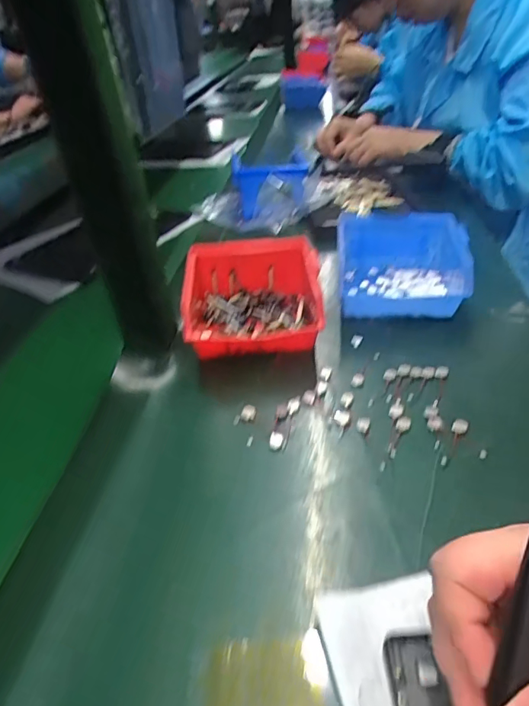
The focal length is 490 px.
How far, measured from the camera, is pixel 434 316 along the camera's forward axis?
0.48 meters

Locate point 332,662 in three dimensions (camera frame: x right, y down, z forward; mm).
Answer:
(33, 149, 235)

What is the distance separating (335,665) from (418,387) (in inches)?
8.84

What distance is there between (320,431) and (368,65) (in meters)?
1.26

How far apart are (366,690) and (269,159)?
51.11 inches

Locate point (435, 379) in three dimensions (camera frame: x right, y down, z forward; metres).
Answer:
(0.143, 0.022, 0.407)

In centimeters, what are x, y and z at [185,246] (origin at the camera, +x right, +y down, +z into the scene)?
(-12.0, -16.2, 74.1)

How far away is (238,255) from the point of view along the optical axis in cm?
49.6

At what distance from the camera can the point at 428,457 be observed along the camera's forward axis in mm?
340

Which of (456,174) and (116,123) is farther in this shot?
(456,174)

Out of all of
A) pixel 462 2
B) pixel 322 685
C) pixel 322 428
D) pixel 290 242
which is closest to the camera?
pixel 322 685

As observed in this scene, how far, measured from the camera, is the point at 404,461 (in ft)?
1.12

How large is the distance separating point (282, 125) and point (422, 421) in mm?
1365

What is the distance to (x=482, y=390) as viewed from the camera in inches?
15.63

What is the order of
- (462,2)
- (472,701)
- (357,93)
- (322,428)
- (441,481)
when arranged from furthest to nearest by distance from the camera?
(357,93)
(462,2)
(322,428)
(441,481)
(472,701)

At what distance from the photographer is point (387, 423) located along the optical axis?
370mm

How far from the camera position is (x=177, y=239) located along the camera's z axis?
72.9cm

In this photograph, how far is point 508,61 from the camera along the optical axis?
0.64 m

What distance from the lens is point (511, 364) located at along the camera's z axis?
1.394 ft

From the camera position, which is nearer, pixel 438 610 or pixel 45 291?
pixel 438 610

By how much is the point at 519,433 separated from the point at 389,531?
0.423 feet

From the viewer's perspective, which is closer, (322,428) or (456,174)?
(322,428)

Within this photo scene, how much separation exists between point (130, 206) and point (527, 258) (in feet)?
2.31
